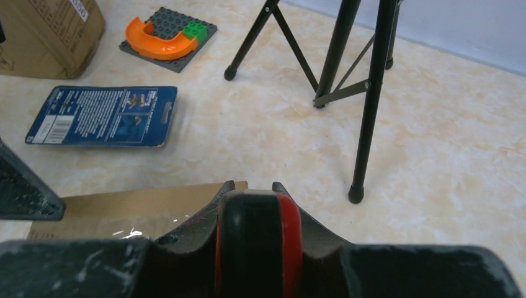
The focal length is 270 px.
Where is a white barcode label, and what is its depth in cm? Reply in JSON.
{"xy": [62, 123], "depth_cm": 37.4}
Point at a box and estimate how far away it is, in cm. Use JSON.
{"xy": [51, 28], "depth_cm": 37.0}
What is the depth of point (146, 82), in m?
0.444
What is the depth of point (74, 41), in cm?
41.4
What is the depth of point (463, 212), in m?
0.347
